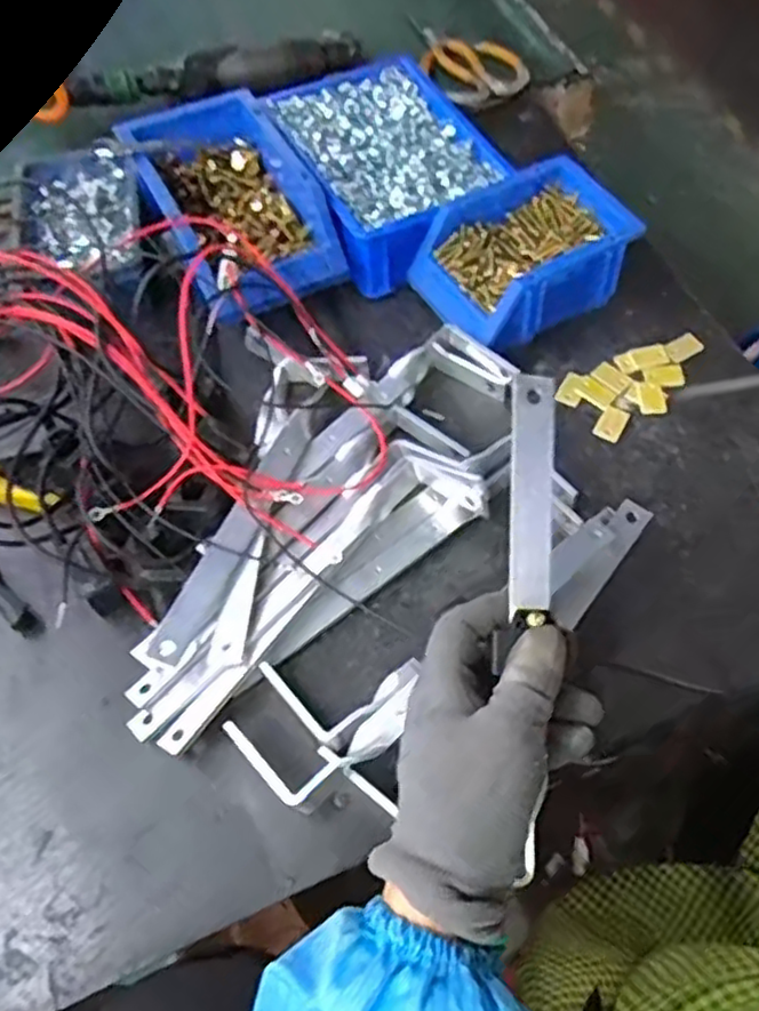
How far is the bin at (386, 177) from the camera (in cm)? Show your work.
Edges: (284, 90), (391, 294)
True span ~ 19.7 cm
Span in pixels = sqrt((391 - 284)**2 + (294 - 90)**2) = 230 px
Focal length ~ 750 px
Distance from the camera = focal length * true span / span in pixels = 750 * 19.7 / 230 = 64.2 cm
